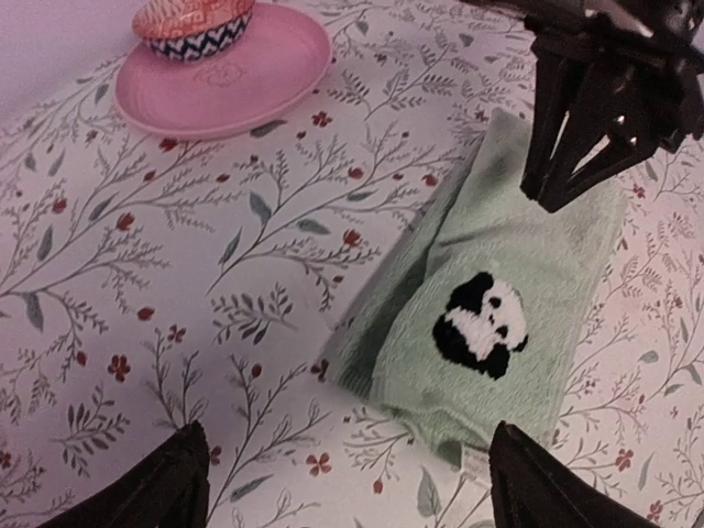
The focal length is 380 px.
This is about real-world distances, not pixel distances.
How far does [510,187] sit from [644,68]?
0.139m

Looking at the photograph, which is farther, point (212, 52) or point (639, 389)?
point (212, 52)

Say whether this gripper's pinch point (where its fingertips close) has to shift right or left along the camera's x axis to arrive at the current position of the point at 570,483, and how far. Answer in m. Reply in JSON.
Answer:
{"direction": "right", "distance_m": 0.046}

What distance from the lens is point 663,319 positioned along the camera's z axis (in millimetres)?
238

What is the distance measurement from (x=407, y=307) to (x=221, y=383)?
116mm

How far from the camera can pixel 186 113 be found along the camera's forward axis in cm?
27.9

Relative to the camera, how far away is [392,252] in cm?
24.5

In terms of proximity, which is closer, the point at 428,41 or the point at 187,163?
the point at 187,163

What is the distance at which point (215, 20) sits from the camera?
314 millimetres

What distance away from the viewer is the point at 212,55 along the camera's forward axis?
0.283 meters

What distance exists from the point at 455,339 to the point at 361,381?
0.059m

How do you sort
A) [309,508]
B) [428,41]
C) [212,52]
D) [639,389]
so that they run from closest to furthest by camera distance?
[309,508] → [639,389] → [212,52] → [428,41]

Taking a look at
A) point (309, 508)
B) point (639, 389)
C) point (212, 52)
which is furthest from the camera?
point (212, 52)

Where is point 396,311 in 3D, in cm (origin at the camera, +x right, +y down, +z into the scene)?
(2.8, 3.2, 21.9)

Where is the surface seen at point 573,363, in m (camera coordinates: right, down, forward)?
(0.156, 0.073, 0.221)

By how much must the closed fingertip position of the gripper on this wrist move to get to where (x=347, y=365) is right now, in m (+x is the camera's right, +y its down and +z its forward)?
(-0.001, 0.010, 0.119)

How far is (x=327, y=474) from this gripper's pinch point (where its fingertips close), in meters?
0.115

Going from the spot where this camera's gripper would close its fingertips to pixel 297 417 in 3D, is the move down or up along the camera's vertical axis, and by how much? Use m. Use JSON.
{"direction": "down", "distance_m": 0.038}

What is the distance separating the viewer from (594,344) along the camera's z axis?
226 millimetres

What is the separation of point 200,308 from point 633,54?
0.269m

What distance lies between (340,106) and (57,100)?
12.01 inches

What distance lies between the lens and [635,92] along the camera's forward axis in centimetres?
12.1

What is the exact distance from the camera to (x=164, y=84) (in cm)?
29.1

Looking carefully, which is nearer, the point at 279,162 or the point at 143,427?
the point at 143,427

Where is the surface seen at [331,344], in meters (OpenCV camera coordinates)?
(-0.010, 0.051, 0.217)

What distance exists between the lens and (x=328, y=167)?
26.9 cm

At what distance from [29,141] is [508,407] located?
1.525 feet
